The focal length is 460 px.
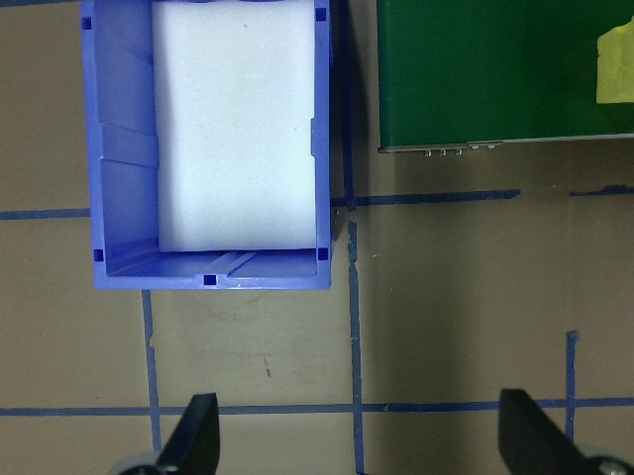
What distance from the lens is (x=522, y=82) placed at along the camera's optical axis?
42.0cm

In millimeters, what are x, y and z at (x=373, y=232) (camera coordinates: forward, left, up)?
(511, -59, 7)

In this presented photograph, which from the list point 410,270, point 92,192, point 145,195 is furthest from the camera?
point 410,270

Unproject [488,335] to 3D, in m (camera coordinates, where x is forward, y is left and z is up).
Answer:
(0.515, -0.188, -0.110)

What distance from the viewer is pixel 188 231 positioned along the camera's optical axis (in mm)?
487

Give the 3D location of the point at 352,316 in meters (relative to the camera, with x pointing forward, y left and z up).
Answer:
(0.523, -0.036, -0.089)

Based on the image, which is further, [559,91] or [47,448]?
[47,448]

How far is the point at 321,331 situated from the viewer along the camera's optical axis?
527 mm

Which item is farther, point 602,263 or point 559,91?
point 602,263

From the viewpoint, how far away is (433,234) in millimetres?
507

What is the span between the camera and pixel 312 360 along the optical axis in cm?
53.1

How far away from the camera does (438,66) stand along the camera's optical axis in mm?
423

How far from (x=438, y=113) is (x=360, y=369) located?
294mm

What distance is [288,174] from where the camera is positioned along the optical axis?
1.569 feet

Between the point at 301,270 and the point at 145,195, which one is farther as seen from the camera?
the point at 145,195

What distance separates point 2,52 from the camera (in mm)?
518

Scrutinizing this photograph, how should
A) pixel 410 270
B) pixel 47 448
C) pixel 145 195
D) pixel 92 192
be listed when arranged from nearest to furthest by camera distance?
pixel 92 192, pixel 145 195, pixel 410 270, pixel 47 448

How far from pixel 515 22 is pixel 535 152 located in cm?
13.9

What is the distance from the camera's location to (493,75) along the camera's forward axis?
421mm

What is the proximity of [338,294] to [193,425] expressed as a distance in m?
0.40

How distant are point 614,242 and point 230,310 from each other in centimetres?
43.2

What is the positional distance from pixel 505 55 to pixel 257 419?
0.47m

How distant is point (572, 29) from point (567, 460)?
0.43 m
